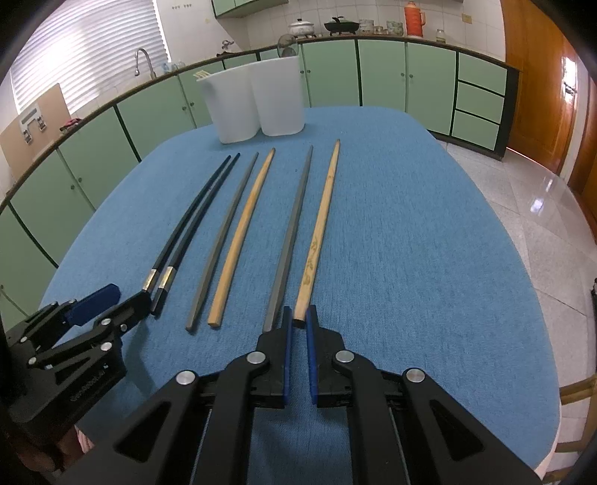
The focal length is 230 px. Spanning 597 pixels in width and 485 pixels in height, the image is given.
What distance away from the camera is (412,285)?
12.7 centimetres

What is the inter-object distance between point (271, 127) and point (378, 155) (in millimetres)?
169

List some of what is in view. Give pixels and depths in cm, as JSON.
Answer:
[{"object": "patterned wooden chopstick", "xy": [321, 230], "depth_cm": 16.3}]

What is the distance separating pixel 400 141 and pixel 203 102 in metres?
1.654

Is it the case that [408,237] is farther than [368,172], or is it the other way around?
[368,172]

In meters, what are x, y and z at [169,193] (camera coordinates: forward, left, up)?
(0.256, 0.166, 0.080)

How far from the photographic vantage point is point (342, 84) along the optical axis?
142.3 cm

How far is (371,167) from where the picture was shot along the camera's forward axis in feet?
0.721

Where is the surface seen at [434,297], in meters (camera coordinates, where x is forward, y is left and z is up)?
(0.119, -0.082, -0.026)

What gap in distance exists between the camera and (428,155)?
23.2 cm

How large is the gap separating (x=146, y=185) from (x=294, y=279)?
1.010ft

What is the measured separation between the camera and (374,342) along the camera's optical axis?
0.109 metres

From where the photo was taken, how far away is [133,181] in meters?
0.328

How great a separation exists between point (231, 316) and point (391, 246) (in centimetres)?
11.4

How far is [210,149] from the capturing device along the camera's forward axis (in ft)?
1.085

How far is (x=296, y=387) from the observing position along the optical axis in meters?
0.100

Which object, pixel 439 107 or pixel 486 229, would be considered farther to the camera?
pixel 439 107
